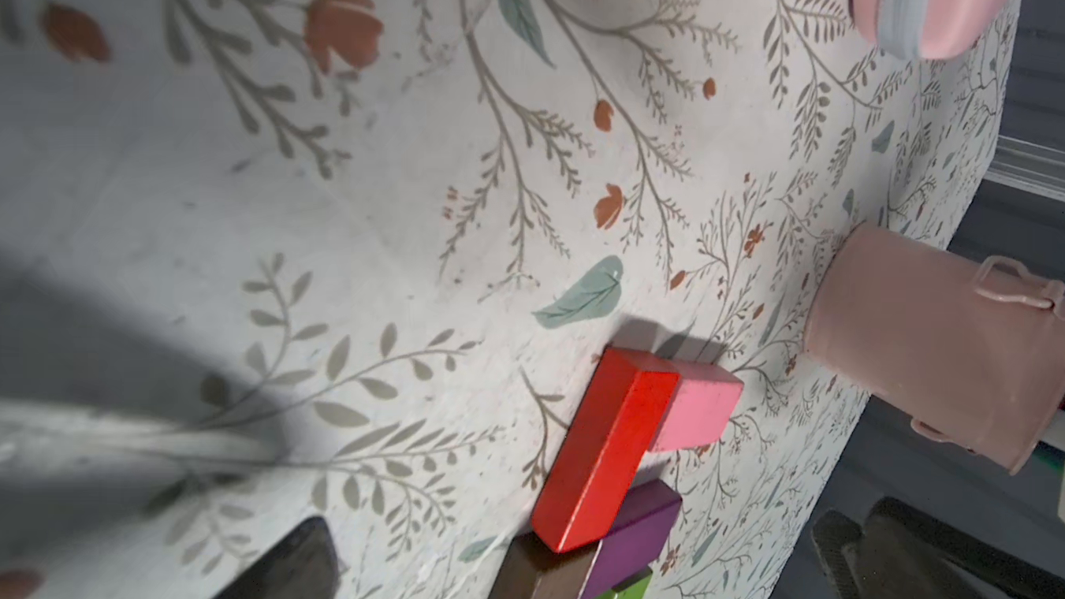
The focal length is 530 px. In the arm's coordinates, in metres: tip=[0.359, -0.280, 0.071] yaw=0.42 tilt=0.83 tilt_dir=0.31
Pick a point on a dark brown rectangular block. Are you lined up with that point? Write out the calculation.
Dark brown rectangular block: pixel (542, 578)
Where the gripper would land if it went straight down: (447, 398)
Gap right in the picture ≈ 0.012 m
Gap up in the picture ≈ -0.072 m
Picture right, in the arm's axes = (cos(yaw), sin(yaw)) = (cos(0.42), sin(0.42)) = (0.913, 0.408)
Picture up, in the arm's axes = (-sin(yaw), cos(yaw)) = (-0.408, 0.913)
Move = gap right * picture right + gap up * picture up = 0.012 * (0.913, 0.408) + (-0.072) * (-0.408, 0.913) = (0.040, -0.061) m
New position = tip + move = (0.359, -0.280) + (0.040, -0.061) = (0.399, -0.341) m
Distance to move = sqrt(0.040^2 + (-0.061)^2) = 0.073 m
Lined up (within 0.02 m)? 0.073 >= 0.02, so no
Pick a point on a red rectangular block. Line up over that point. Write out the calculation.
Red rectangular block: pixel (631, 388)
Where the gripper would land if it went straight down: (447, 398)
Gap right in the picture ≈ 0.049 m
Gap up in the picture ≈ -0.024 m
Picture right, in the arm's axes = (cos(yaw), sin(yaw)) = (cos(0.42), sin(0.42)) = (0.913, 0.408)
Picture up, in the arm's axes = (-sin(yaw), cos(yaw)) = (-0.408, 0.913)
Move = gap right * picture right + gap up * picture up = 0.049 * (0.913, 0.408) + (-0.024) * (-0.408, 0.913) = (0.055, -0.002) m
New position = tip + move = (0.359, -0.280) + (0.055, -0.002) = (0.414, -0.282) m
Distance to move = sqrt(0.055^2 + (-0.002)^2) = 0.055 m
Lined up to begin with (within 0.02 m)? 0.055 >= 0.02, so no
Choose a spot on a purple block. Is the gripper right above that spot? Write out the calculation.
Purple block: pixel (631, 546)
Where the gripper would land if it went straight down: (447, 398)
Gap right in the picture ≈ 0.053 m
Gap up in the picture ≈ -0.106 m
Picture right, in the arm's axes = (cos(yaw), sin(yaw)) = (cos(0.42), sin(0.42)) = (0.913, 0.408)
Picture up, in the arm's axes = (-sin(yaw), cos(yaw)) = (-0.408, 0.913)
Move = gap right * picture right + gap up * picture up = 0.053 * (0.913, 0.408) + (-0.106) * (-0.408, 0.913) = (0.092, -0.075) m
New position = tip + move = (0.359, -0.280) + (0.092, -0.075) = (0.451, -0.355) m
Distance to move = sqrt(0.092^2 + (-0.075)^2) = 0.119 m
Lined up (within 0.02 m)? 0.119 >= 0.02, so no
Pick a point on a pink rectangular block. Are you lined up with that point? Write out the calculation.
Pink rectangular block: pixel (700, 411)
Where the gripper would land if it went straight down: (447, 398)
Gap right in the picture ≈ 0.087 m
Gap up in the picture ≈ -0.062 m
Picture right, in the arm's axes = (cos(yaw), sin(yaw)) = (cos(0.42), sin(0.42)) = (0.913, 0.408)
Picture up, in the arm's axes = (-sin(yaw), cos(yaw)) = (-0.408, 0.913)
Move = gap right * picture right + gap up * picture up = 0.087 * (0.913, 0.408) + (-0.062) * (-0.408, 0.913) = (0.105, -0.021) m
New position = tip + move = (0.359, -0.280) + (0.105, -0.021) = (0.464, -0.301) m
Distance to move = sqrt(0.105^2 + (-0.021)^2) = 0.107 m
Lined up (within 0.02 m)? 0.107 >= 0.02, so no
